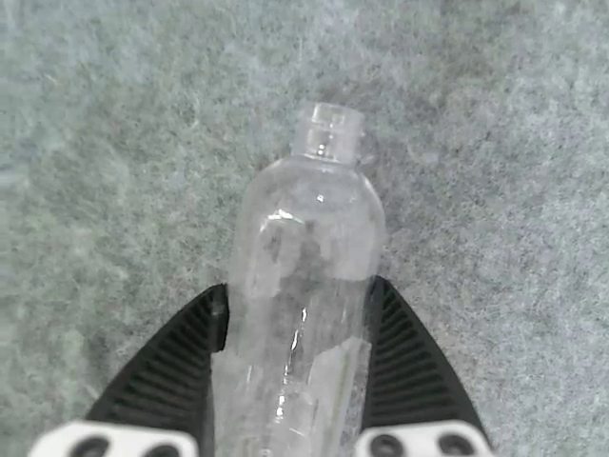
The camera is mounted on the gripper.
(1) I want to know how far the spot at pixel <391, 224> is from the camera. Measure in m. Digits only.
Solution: 0.150
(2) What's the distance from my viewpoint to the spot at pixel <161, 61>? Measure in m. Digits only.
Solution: 0.123
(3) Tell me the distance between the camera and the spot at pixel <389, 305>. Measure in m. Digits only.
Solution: 0.117
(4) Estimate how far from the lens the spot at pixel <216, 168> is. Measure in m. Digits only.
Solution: 0.132
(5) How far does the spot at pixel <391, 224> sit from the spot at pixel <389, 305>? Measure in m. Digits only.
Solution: 0.040
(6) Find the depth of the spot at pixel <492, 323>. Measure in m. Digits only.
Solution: 0.168
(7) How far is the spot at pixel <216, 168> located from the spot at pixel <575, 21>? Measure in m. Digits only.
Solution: 0.133
